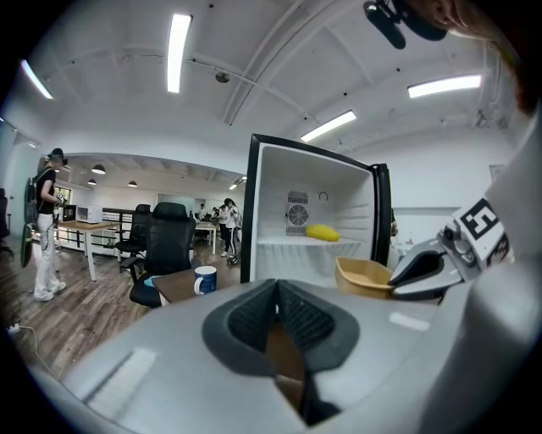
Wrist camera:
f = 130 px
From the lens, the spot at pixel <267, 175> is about 46 cm away.
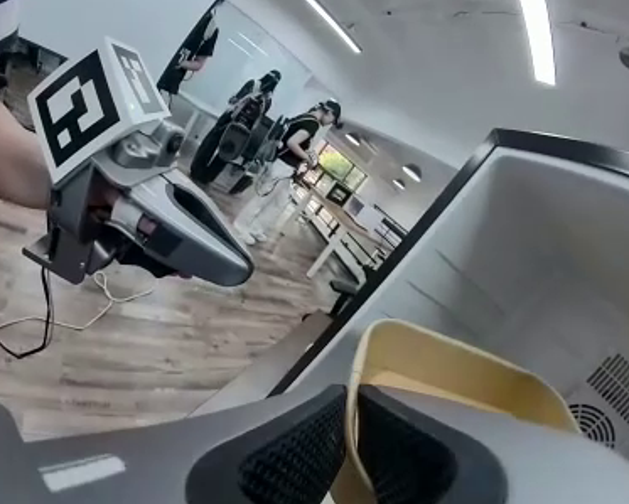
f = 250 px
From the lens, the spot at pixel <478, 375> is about 14 cm away.
